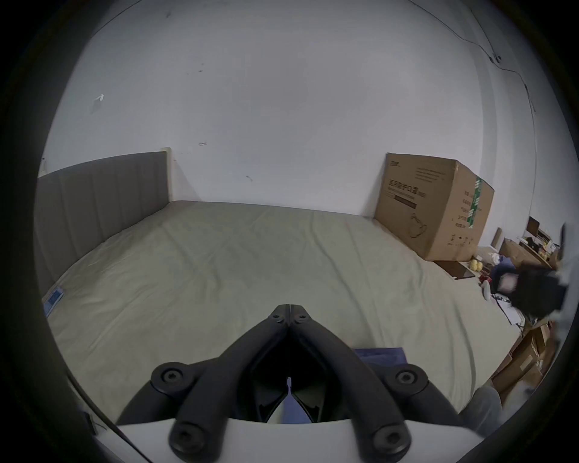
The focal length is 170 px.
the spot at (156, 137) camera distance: 0.839 m
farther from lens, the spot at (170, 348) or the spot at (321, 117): The spot at (321, 117)
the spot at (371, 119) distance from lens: 0.894 m
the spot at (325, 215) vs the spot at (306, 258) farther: The spot at (325, 215)
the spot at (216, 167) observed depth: 0.989 m
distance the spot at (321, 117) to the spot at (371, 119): 0.342 m
